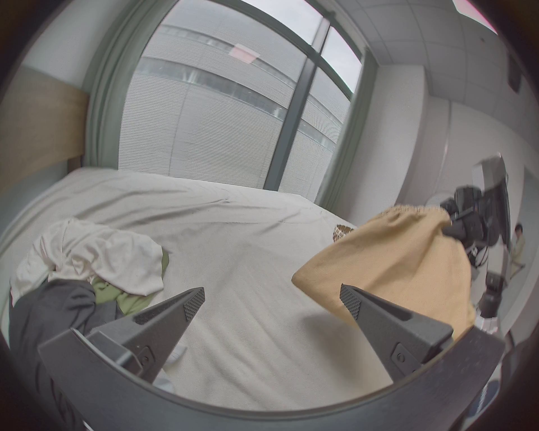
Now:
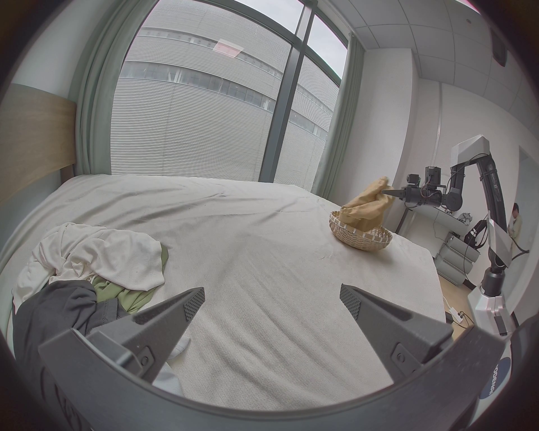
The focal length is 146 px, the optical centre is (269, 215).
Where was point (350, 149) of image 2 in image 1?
[357, 162]
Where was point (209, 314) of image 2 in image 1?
[206, 324]
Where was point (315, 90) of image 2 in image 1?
[326, 101]
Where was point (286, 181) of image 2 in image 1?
[291, 189]
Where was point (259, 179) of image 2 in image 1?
[264, 186]
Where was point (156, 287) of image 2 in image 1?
[155, 293]
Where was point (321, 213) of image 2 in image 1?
[323, 225]
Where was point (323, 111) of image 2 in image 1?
[332, 122]
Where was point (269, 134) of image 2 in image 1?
[277, 142]
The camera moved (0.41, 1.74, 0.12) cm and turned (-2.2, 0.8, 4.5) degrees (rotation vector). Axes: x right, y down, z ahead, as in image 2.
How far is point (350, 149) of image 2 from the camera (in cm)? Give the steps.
Same point in image 1: (357, 162)
Lens distortion: too large to triangulate
Depth ≈ 176.3 cm
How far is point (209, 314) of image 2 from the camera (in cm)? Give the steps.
Same point in image 1: (206, 324)
Lens distortion: too large to triangulate
Depth ≈ 18.8 cm
